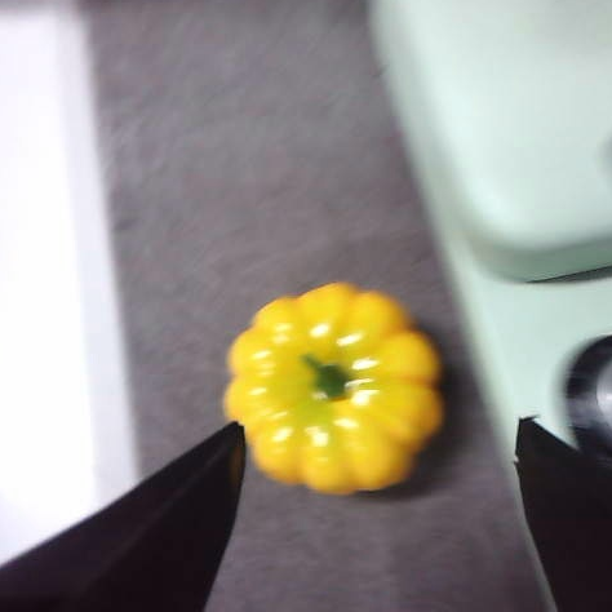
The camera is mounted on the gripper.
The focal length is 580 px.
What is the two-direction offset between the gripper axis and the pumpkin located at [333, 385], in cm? left 1.8 cm, down 3.4 cm
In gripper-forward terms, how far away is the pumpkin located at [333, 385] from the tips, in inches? 3.3 in
